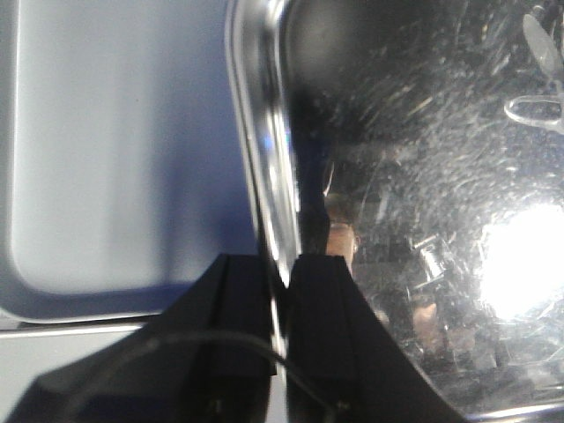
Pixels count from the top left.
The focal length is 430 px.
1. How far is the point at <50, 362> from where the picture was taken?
About 213 mm.
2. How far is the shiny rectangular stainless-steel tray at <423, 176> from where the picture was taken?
About 147 mm.
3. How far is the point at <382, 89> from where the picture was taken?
About 139 mm.
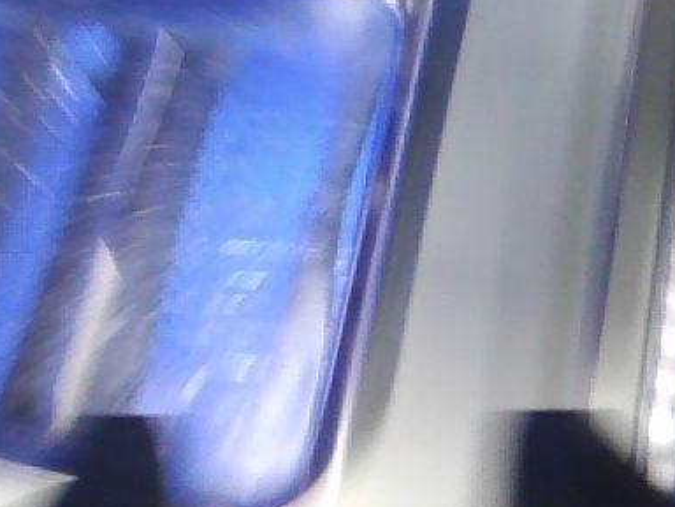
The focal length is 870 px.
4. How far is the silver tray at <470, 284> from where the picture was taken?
About 245 mm.
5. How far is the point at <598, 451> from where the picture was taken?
About 103 mm.
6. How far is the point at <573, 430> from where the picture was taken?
About 108 mm.
